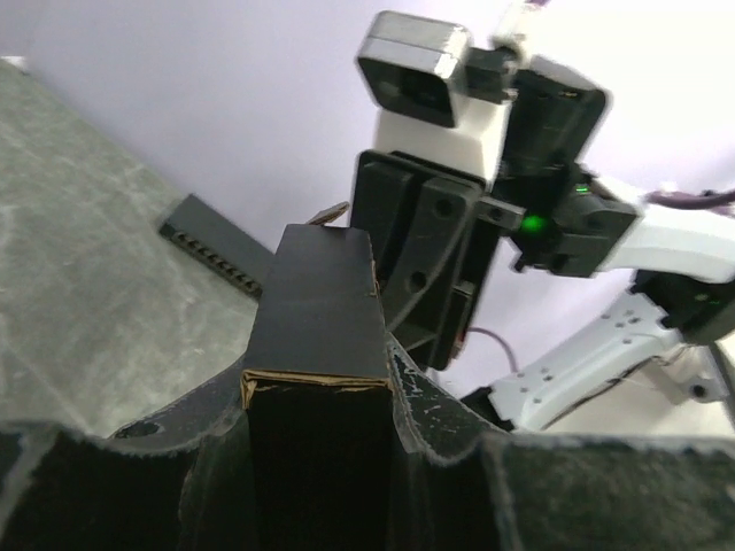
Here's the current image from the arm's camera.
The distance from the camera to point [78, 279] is 46.6 cm.
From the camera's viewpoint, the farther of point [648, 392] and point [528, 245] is point [648, 392].
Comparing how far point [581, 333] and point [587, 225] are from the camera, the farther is point [581, 333].
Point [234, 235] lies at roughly 68.7 cm from the camera.
